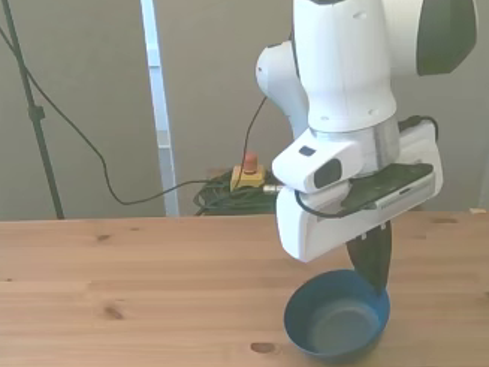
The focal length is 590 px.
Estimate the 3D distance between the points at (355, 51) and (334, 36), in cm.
2.3
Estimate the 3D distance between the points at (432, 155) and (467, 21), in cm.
13.5
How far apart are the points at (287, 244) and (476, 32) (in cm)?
27.6
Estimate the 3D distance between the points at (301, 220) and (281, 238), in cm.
4.4
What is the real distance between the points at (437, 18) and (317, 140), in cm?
15.8
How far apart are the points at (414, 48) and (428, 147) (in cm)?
10.4
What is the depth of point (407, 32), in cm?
56.7
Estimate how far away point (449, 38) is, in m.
0.559
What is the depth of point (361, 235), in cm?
63.5
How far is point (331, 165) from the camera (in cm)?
55.3
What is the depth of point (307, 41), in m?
0.519
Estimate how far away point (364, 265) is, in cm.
65.5
